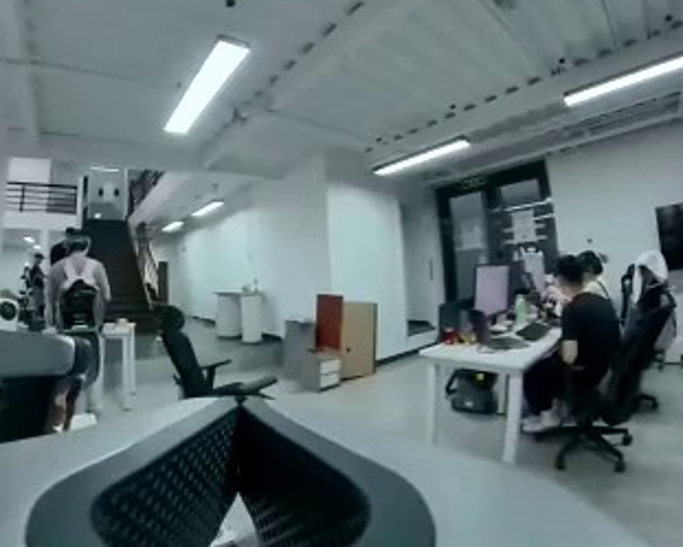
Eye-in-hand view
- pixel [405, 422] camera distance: 2.8 m
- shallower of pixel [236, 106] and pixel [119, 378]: pixel [236, 106]
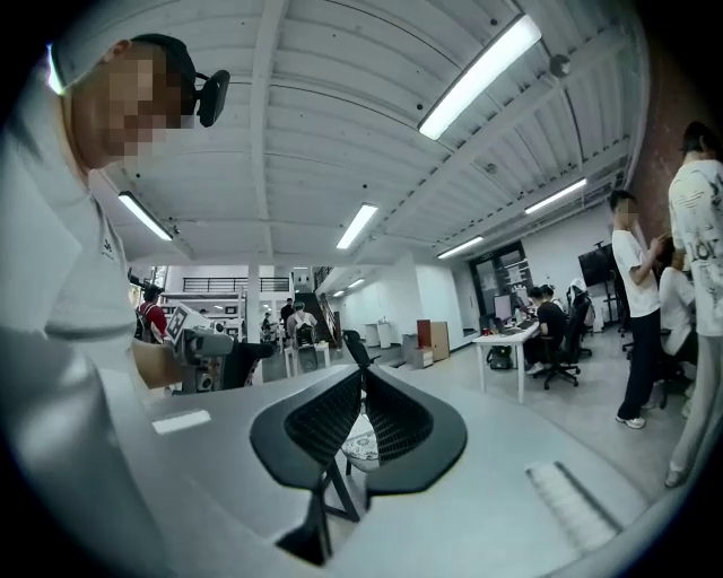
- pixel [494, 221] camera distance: 2.9 m
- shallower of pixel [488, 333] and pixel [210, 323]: pixel [210, 323]
